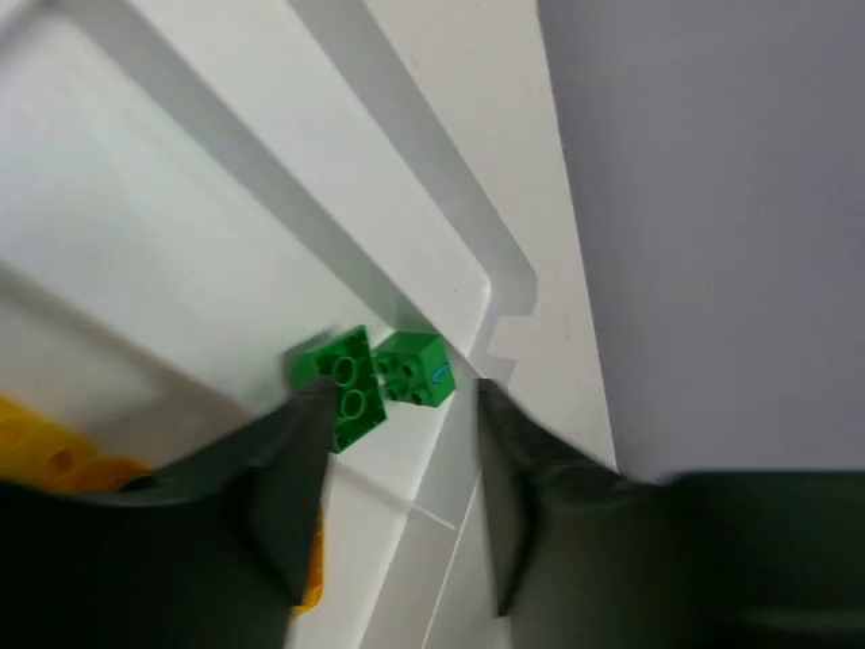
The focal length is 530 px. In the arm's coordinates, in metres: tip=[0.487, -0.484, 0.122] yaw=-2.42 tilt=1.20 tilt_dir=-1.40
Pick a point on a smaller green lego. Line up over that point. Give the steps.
Smaller green lego: pixel (412, 364)
Spot straight below the gripper: (224, 378)
Offset right in the image: about 0.081 m
Offset up in the image: about 0.004 m
Image right, in the arm's axes = (cos(yaw), sin(yaw)) = (cos(-2.42), sin(-2.42)) = (-0.751, -0.661)
Image up, in the arm's axes = (-sin(yaw), cos(yaw)) = (0.661, -0.751)
Move = offset right * image right + offset up * image up = 0.081 * (-0.751, -0.661) + 0.004 * (0.661, -0.751) = (-0.058, -0.057) m
Target = tip + move = (0.487, -0.484) + (-0.058, -0.057) = (0.429, -0.541) m
Length of the move = sqrt((-0.058)^2 + (-0.057)^2) = 0.081 m
Lined up before the move (within 0.02 m)? 0.081 >= 0.02, so no
